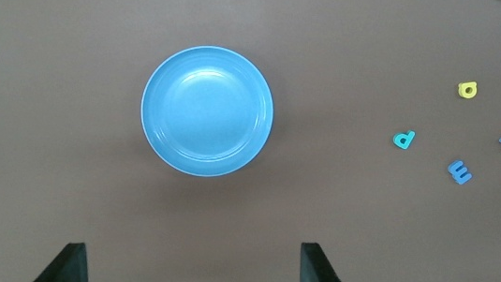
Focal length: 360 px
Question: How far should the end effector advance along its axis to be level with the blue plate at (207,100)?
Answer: Approximately 16 in.

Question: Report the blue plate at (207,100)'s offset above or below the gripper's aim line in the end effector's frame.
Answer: 2 in up.

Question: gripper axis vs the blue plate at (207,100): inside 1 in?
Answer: no

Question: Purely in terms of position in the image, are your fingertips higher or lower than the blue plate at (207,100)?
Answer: Lower.

